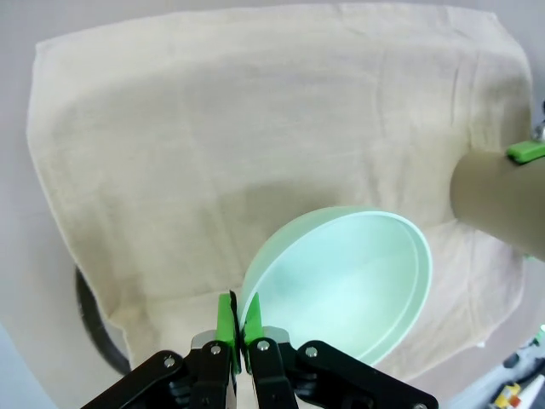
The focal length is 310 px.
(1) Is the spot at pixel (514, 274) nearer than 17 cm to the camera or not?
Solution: No.
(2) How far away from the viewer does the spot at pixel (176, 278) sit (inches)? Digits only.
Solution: 7.9
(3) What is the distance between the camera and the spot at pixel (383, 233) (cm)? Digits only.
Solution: 15.0
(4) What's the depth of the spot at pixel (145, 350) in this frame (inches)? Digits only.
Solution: 7.8
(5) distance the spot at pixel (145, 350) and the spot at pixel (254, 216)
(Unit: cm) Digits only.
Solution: 12.7
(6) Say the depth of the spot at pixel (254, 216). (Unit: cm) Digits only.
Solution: 20.2
